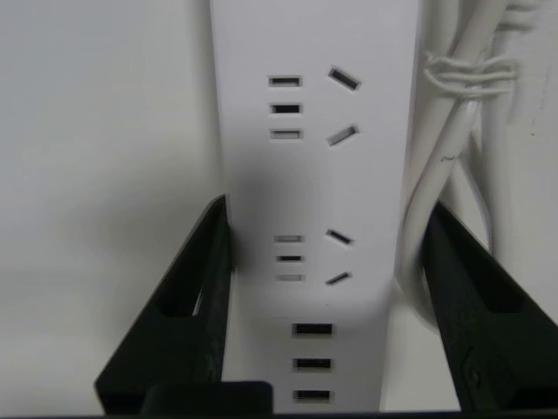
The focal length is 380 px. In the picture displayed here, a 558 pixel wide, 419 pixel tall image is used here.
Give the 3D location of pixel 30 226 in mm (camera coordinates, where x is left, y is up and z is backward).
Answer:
(106, -7, -164)

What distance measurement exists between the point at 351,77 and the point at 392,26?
0.049ft

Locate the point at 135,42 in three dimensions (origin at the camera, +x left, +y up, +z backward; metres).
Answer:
(0.048, 0.055, -0.125)

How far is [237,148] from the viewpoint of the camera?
10.4 centimetres

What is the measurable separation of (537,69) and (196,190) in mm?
120

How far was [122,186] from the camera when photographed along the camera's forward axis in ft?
0.487

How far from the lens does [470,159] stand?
12.2cm

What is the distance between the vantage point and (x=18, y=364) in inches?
7.96

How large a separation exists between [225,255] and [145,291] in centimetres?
7.7

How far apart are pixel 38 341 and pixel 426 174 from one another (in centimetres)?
20.0

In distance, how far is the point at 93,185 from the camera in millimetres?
150

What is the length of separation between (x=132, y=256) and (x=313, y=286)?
3.40 inches

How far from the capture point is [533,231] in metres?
0.128

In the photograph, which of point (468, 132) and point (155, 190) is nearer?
point (468, 132)

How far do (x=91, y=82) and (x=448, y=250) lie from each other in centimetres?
13.0

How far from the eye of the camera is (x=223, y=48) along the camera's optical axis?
0.095 meters

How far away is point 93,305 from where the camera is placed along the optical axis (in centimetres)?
17.7

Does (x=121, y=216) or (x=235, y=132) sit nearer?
(x=235, y=132)

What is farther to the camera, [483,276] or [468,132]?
[468,132]

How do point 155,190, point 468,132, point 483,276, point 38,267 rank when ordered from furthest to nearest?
1. point 38,267
2. point 155,190
3. point 468,132
4. point 483,276

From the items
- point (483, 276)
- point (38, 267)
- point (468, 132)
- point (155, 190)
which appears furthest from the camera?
point (38, 267)

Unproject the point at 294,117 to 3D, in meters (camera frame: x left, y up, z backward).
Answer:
(-0.004, 0.024, -0.099)

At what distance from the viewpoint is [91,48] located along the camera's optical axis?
129 millimetres
